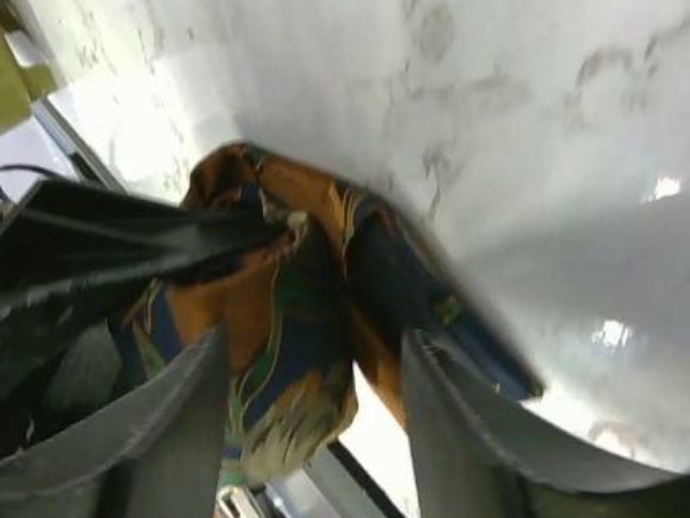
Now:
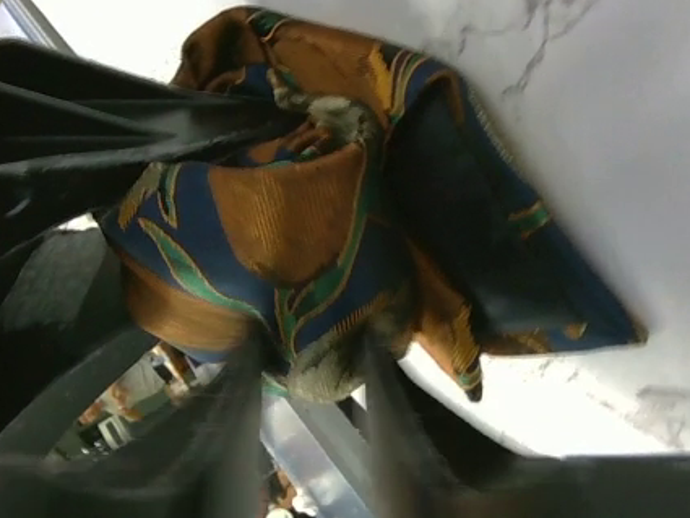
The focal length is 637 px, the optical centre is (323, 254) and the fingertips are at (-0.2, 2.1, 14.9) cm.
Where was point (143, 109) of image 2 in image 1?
[160, 226]
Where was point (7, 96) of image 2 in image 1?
[54, 226]
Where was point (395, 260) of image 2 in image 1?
[333, 346]
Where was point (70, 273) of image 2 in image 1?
[102, 361]
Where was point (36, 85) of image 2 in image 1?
[76, 213]
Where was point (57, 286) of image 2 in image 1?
[92, 372]
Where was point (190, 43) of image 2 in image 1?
[197, 171]
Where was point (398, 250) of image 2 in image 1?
[341, 339]
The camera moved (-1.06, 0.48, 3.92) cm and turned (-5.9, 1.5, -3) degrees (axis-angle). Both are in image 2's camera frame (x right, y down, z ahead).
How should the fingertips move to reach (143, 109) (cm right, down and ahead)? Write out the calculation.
Match in image 1: (160, 226)
Lens distortion: small
Corrected for the turn = (160, 226) rotated by (5.9, -1.5, 3) degrees = (144, 150)
Shift in y = 150 - 109 = 41 px
Pixels from centre = 150 - 254 = -104 px
Depth = (focal length * move down - pixels from centre * move ahead) / shift = (637 * 0.48 - (-104) * 3.92) / 41 = (305.76 - (-407.68)) / 41 = 713.44 / 41 = 17.4 cm
Right of the camera = (x - centre x) * depth / focal length = (143 - 323) * 17.4 / 637 = -4.9 cm
Down from the camera = (y - centre y) * depth / focal length = (109 - 254) * 17.4 / 637 = -4.0 cm
Offset = (right, down, depth) - fingertips = (-4.9, -4.0, 17.4) - (-0.2, 2.1, 14.9) = (-4.7, -6.1, 2.5) cm
If I closed now, would that point be between the fingertips? no
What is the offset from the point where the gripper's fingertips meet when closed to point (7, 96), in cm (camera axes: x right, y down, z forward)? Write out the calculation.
Match in image 1: (54, 226)
Lens distortion: small
Corrected for the turn = (54, 226) rotated by (5.9, -1.5, 3) degrees = (35, 144)
Shift in y = 144 - 96 = 48 px
Pixels from centre = 144 - 254 = -110 px
Depth = (focal length * move down - pixels from centre * move ahead) / shift = (637 * 0.48 - (-110) * 3.92) / 48 = (305.76 - (-431.2)) / 48 = 736.96 / 48 = 15.4 cm
Right of the camera = (x - centre x) * depth / focal length = (7 - 323) * 15.4 / 637 = -7.6 cm
Down from the camera = (y - centre y) * depth / focal length = (96 - 254) * 15.4 / 637 = -3.8 cm
Offset = (right, down, depth) - fingertips = (-7.6, -3.8, 15.4) - (-0.2, 2.1, 14.9) = (-7.4, -5.9, 0.5) cm
If I closed now, would that point be between the fingertips? no
